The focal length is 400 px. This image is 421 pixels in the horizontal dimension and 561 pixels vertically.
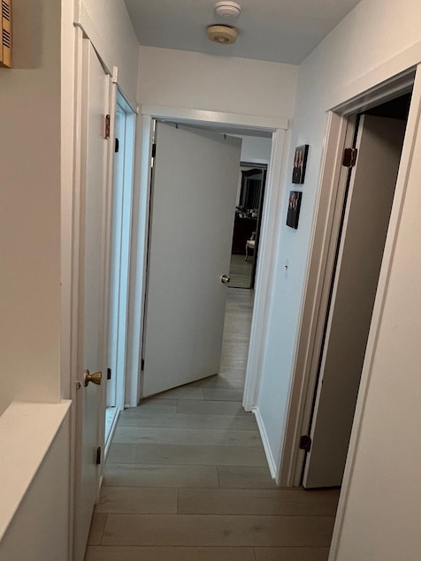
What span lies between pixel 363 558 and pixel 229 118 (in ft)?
7.59

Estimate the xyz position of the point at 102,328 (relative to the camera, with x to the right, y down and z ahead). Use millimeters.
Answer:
(-494, 219, 1860)

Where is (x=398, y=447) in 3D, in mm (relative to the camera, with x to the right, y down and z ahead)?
(531, 471, 1105)

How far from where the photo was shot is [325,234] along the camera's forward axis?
6.32 ft

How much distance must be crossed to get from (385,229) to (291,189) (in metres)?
0.68

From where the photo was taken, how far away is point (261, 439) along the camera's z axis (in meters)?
2.68

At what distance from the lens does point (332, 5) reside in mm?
1664

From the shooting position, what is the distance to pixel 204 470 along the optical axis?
2.35 m

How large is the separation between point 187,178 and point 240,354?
1917 millimetres

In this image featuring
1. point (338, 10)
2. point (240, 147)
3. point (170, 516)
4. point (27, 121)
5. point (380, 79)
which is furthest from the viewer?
point (240, 147)

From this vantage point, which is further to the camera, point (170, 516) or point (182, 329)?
point (182, 329)

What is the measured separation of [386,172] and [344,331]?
0.80 metres

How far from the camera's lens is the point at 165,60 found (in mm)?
2425

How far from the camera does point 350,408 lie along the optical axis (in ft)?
7.05

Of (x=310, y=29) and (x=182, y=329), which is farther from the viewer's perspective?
(x=182, y=329)

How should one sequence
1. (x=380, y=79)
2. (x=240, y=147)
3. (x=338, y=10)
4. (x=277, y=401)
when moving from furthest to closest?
(x=240, y=147) > (x=277, y=401) > (x=338, y=10) > (x=380, y=79)

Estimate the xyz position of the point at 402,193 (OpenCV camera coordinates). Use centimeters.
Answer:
(58, -26, 118)

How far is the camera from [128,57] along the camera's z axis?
2.09 m

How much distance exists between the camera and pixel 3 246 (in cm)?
114

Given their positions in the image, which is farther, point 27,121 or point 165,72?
point 165,72

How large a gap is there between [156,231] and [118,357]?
0.92m

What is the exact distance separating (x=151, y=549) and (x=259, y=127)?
7.82 ft

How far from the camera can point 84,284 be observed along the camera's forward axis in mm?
1458
